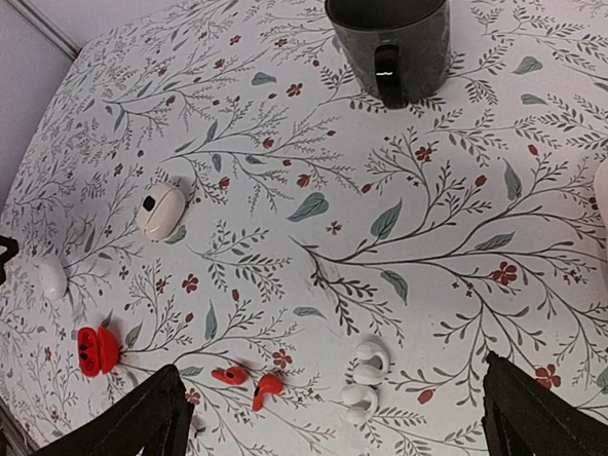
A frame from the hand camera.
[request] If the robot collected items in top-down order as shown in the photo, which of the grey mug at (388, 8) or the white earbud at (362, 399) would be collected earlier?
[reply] the grey mug
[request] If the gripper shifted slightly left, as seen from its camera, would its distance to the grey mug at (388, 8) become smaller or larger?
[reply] larger
